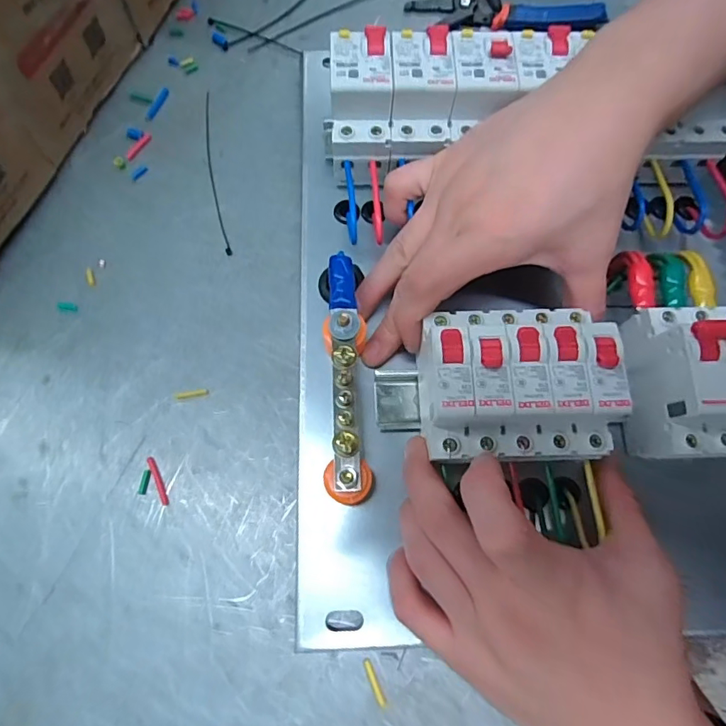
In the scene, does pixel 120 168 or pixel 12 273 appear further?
pixel 120 168

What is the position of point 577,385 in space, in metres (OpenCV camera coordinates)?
(0.099, 0.010, 0.229)

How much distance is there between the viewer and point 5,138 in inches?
12.15

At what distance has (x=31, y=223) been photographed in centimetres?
34.6

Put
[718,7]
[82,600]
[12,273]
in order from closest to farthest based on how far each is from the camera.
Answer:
1. [718,7]
2. [82,600]
3. [12,273]

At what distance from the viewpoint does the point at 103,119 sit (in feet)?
1.239

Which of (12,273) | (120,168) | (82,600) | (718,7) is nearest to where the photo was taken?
(718,7)

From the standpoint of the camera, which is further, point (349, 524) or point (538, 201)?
point (349, 524)

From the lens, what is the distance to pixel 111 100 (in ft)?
1.262

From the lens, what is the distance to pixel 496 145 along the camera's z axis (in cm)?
26.1

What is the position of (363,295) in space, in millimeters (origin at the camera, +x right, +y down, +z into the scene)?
(1, -40, 298)

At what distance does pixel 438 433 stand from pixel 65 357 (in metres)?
0.243

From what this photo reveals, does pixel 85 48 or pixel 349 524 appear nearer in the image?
pixel 349 524

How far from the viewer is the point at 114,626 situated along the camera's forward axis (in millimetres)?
266

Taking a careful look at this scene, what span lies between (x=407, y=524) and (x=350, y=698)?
106mm

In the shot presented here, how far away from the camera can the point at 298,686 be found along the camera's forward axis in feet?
0.851

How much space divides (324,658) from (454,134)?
0.307 meters

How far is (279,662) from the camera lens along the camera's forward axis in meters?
0.262

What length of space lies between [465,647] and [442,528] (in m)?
0.060

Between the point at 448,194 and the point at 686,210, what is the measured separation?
0.189 meters

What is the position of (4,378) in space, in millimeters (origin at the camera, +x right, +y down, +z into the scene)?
(-226, 10, 312)

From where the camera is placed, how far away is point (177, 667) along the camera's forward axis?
10.32 inches

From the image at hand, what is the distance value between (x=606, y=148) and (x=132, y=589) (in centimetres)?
33.9
